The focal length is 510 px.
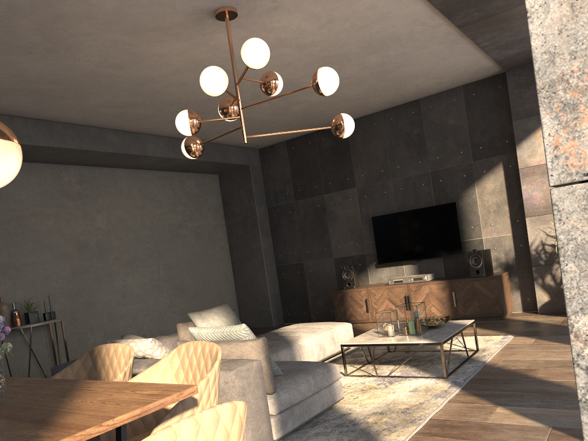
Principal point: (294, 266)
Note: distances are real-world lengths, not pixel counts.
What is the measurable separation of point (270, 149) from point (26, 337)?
4730 mm

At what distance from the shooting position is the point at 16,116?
5401 millimetres

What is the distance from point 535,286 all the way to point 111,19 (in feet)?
17.8

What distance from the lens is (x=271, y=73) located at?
159 inches

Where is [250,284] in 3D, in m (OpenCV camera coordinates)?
(-0.75, 0.30, 8.76)

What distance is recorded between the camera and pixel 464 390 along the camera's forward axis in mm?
3713

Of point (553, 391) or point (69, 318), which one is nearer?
point (553, 391)

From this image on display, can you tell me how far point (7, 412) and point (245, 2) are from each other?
3.21m

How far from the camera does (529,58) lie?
19.1 feet

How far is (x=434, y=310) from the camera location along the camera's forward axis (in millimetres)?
6684

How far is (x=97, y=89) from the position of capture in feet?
16.4

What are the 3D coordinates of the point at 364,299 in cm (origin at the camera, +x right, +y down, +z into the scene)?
(102, 46, 726)

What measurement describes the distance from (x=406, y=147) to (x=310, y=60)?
262 centimetres

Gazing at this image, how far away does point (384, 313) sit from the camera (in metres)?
4.51

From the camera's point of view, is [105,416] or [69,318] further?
[69,318]

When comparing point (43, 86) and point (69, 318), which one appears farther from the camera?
point (69, 318)

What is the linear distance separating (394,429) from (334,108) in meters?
4.96

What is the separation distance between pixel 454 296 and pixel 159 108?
426cm

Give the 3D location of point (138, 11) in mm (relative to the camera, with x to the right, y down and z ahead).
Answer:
(-1114, -1835, 3637)

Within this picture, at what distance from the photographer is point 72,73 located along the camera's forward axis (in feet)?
14.9

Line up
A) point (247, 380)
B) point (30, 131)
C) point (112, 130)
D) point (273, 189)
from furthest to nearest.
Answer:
point (273, 189) → point (112, 130) → point (30, 131) → point (247, 380)

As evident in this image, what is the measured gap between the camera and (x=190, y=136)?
4.22 meters

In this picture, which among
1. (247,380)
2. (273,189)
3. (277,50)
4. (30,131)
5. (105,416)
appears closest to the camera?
(105,416)
